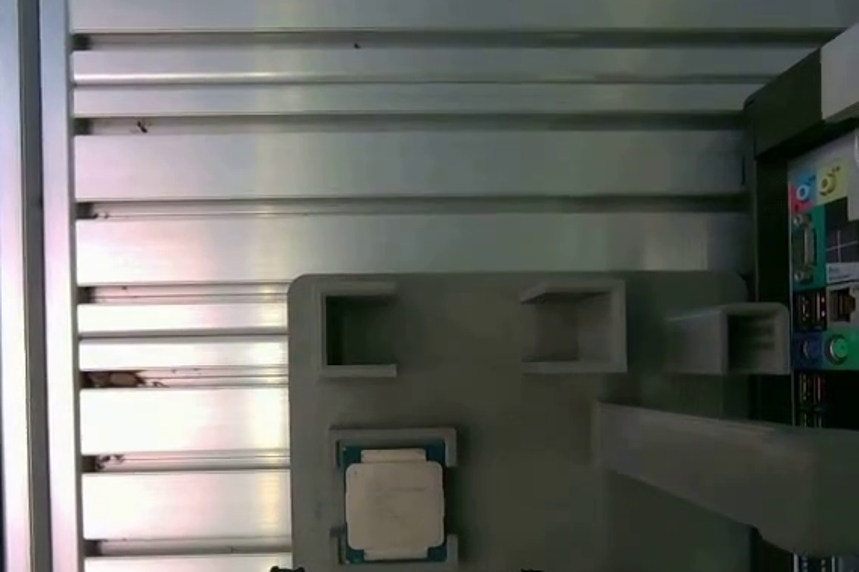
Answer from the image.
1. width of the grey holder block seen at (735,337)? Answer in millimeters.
I'd say 28 mm.
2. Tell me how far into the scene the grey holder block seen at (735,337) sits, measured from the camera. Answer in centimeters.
Its depth is about 25.6 cm.
